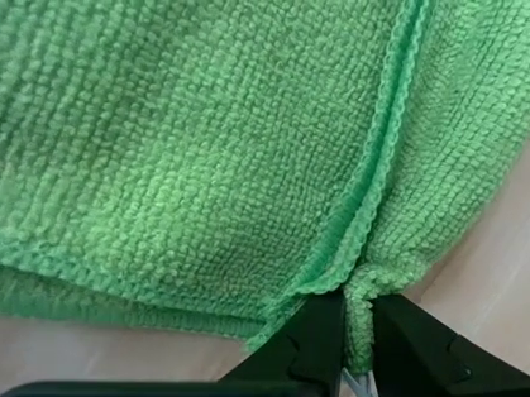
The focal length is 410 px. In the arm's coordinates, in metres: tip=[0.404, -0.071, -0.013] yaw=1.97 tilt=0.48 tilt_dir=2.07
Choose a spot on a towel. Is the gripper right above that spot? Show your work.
Towel: pixel (203, 159)
Going straight down, the gripper lands at: (352, 295)
Offset right in the image ≈ -0.037 m
Offset up in the image ≈ 0.039 m
Image right, in the arm's axes = (cos(yaw), sin(yaw)) = (cos(1.97), sin(1.97)) = (-0.389, 0.921)
Image up, in the arm's axes = (-sin(yaw), cos(yaw)) = (-0.921, -0.389)
Move = offset right · image right + offset up · image up = -0.037 · (-0.389, 0.921) + 0.039 · (-0.921, -0.389) = (-0.022, -0.049) m
New position = tip + move = (0.404, -0.071) + (-0.022, -0.049) = (0.382, -0.120) m
Distance to move = √((-0.022)² + (-0.049)²) = 0.054 m
Lined up (within 0.02 m)? 0.054 ≥ 0.02, so no
